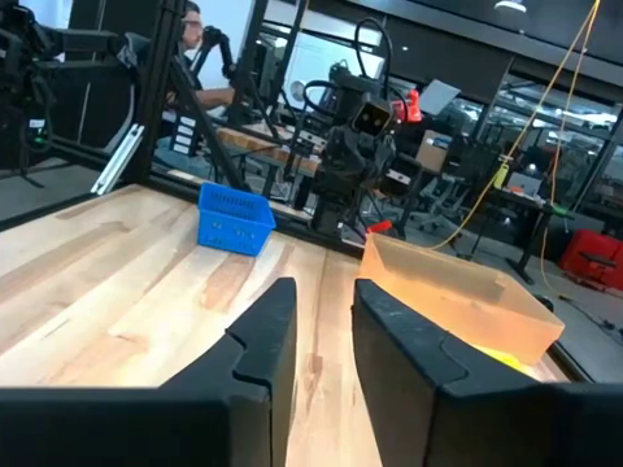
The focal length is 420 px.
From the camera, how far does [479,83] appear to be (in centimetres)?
407.4

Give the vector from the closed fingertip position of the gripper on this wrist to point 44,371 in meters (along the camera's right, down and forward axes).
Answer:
(-0.203, 0.084, 0.191)

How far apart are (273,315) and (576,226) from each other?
5.078m

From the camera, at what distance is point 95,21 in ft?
9.393

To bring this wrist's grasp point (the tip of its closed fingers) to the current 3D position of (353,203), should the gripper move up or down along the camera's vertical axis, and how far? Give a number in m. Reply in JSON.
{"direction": "up", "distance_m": 0.072}

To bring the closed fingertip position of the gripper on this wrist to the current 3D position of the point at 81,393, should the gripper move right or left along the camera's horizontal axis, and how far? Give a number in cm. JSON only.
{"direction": "left", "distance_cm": 2.5}

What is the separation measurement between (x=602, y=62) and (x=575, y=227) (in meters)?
1.584

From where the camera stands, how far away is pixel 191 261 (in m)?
0.539

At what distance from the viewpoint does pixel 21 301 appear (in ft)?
1.184

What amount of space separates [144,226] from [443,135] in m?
3.782

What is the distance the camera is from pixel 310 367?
41.0 centimetres

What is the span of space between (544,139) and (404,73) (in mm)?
1538

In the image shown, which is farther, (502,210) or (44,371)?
(502,210)

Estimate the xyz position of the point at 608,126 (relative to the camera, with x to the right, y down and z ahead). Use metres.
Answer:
(2.869, -1.037, 4.168)

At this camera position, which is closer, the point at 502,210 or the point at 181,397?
the point at 181,397

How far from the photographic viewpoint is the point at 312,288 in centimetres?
57.8

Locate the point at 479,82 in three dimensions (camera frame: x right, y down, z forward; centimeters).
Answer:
(160.1, -144.4, 407.1)

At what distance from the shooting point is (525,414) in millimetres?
44

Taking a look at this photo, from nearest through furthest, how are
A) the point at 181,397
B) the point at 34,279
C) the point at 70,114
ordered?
the point at 181,397
the point at 34,279
the point at 70,114

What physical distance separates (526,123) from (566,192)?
85.0 cm

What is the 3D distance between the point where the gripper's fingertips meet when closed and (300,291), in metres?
0.452

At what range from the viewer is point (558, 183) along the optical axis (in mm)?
4323

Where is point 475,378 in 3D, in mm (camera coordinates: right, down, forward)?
(24, 21, 62)

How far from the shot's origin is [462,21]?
3.961m

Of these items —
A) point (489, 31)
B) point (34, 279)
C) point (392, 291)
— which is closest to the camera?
point (34, 279)

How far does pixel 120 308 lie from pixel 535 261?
485.8 cm
